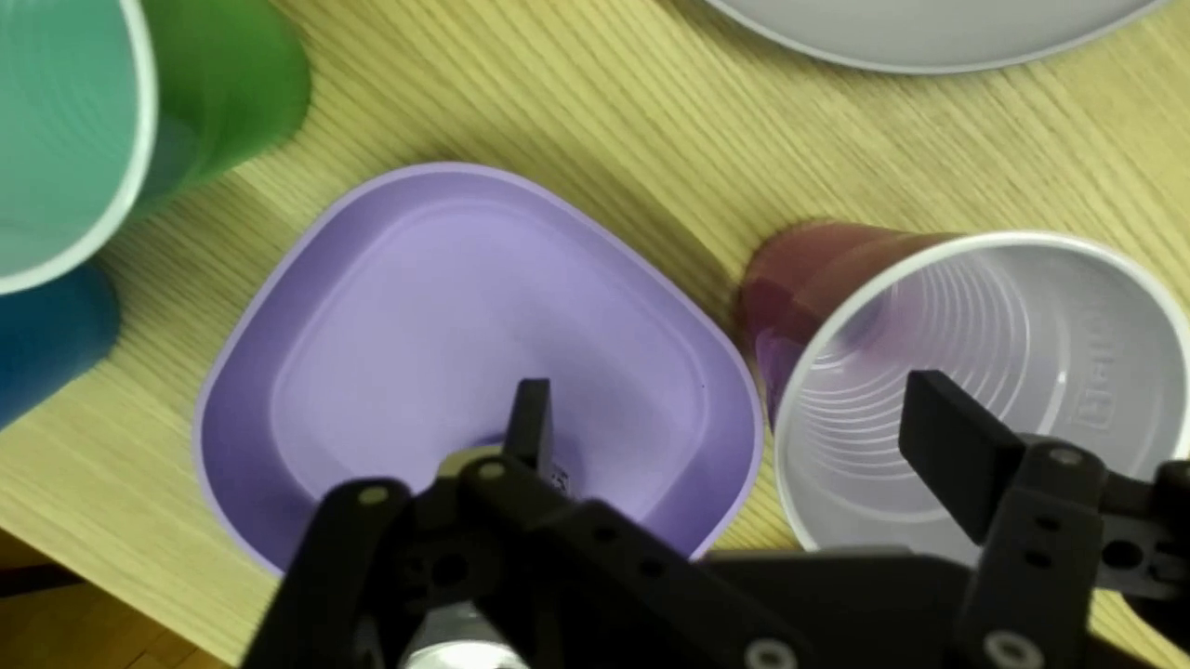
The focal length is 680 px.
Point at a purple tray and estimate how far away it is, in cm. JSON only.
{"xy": [452, 289], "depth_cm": 25.5}
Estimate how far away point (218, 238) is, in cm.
25.1
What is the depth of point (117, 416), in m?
0.27
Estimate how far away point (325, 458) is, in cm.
27.6
